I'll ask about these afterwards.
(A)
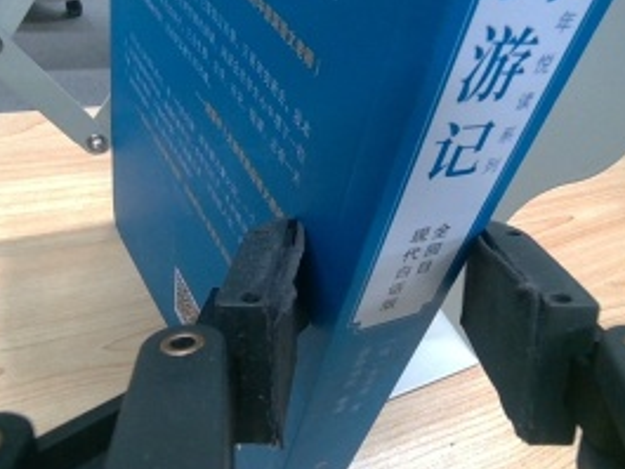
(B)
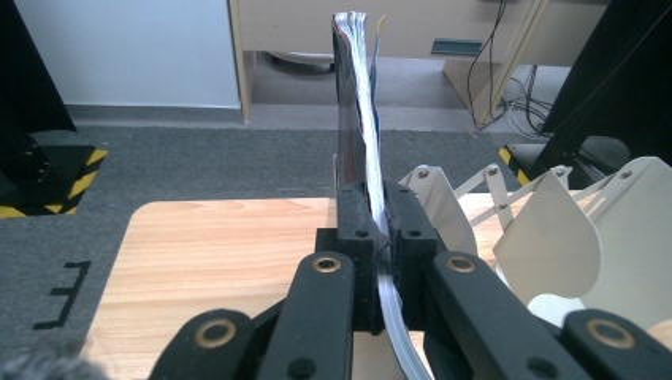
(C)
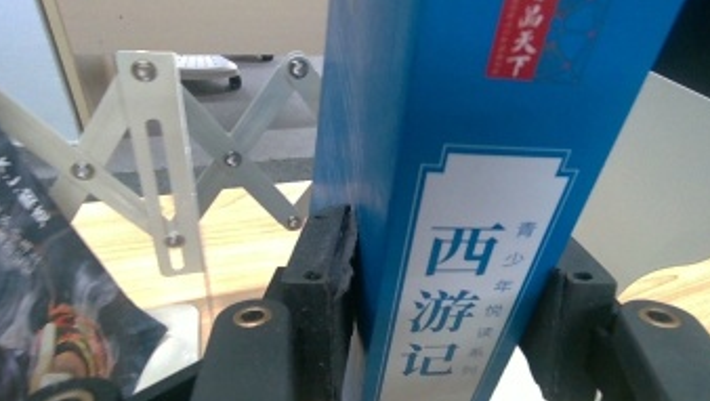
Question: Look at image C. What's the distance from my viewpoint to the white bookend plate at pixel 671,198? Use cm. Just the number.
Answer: 20.3

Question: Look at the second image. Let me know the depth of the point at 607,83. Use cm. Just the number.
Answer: 121.8

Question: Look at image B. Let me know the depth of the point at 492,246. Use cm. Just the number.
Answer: 43.7

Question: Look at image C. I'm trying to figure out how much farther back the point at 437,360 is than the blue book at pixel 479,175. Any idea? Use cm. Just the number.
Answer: 2.2

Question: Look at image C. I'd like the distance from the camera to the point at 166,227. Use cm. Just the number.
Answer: 25.5

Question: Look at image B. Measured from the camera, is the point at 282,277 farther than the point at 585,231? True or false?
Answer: true

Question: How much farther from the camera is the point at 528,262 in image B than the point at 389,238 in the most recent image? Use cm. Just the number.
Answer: 28.2

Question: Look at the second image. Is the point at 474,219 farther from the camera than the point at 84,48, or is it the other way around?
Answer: point at 84,48

